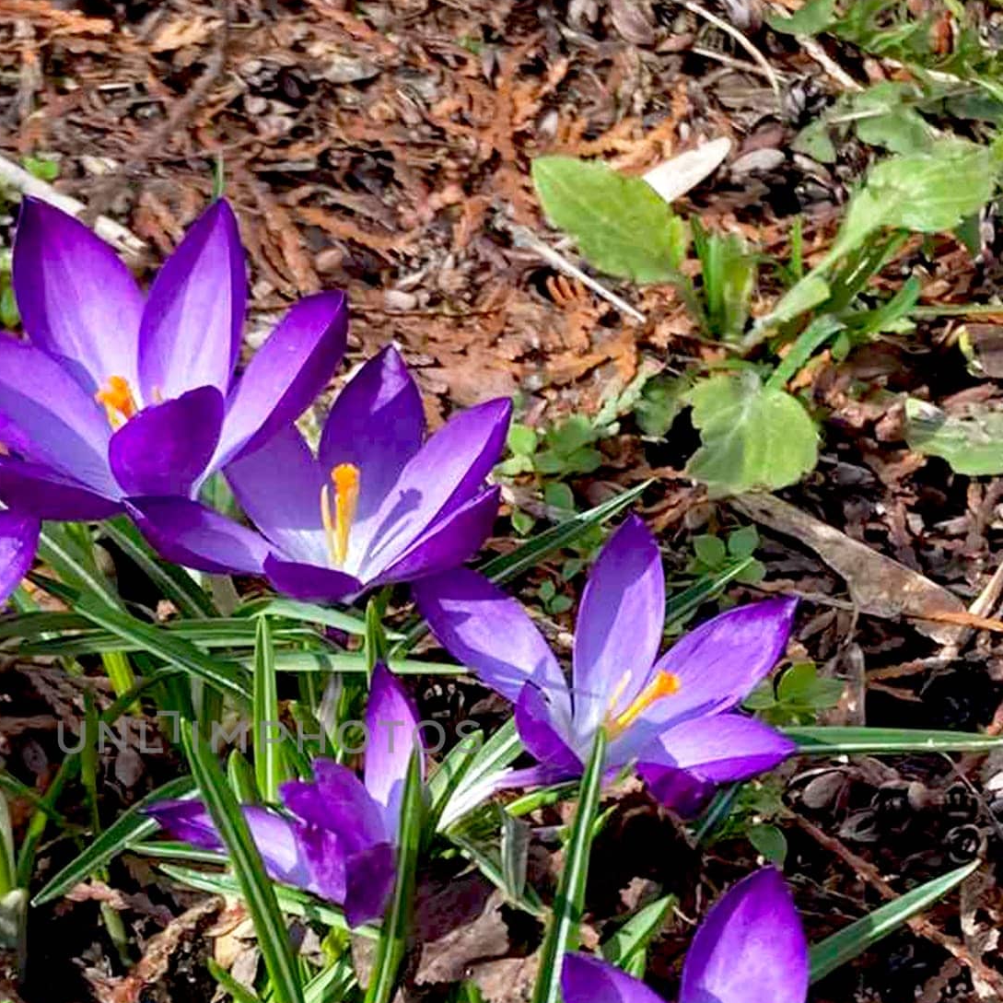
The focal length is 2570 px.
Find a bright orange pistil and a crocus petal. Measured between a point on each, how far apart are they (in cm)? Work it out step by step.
Bright orange pistil: at (340, 510), depth ~ 42.0 cm
Crocus petal: at (742, 987), depth ~ 39.5 cm
Difference in the image plane ~ 9.7 cm
Depth difference = 42.0 - 39.5 = 2.5 cm
Straight-line distance = sqrt(difference in the image plane**2 + depth difference**2) = sqrt(9.7**2 + 2.5**2) = 10.0 cm
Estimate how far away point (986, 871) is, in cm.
53.3
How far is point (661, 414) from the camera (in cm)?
61.0
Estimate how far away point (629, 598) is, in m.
0.43
